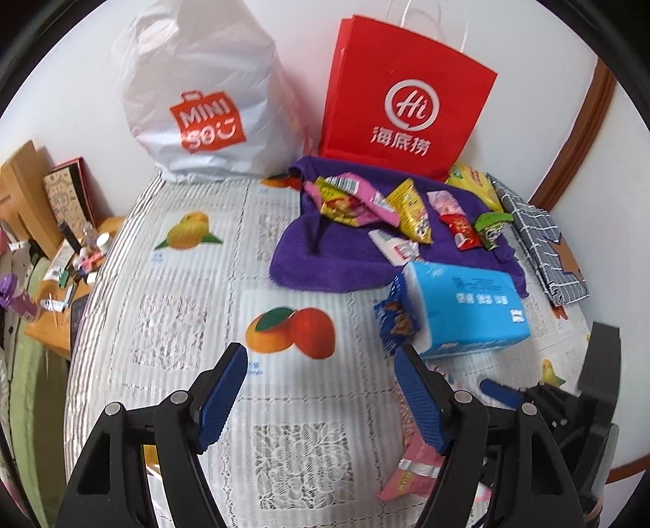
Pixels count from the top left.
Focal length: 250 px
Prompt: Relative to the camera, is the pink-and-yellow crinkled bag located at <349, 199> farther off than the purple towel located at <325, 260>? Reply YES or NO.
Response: YES.

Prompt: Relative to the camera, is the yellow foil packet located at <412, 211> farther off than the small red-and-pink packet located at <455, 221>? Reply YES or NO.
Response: NO.

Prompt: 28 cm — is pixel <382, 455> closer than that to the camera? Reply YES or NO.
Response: YES.

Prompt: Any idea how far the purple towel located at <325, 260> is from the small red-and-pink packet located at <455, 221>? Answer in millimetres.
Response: 246 mm.

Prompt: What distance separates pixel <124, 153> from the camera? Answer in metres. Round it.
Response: 0.37 m.

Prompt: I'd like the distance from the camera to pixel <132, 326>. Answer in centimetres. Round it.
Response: 20 cm.

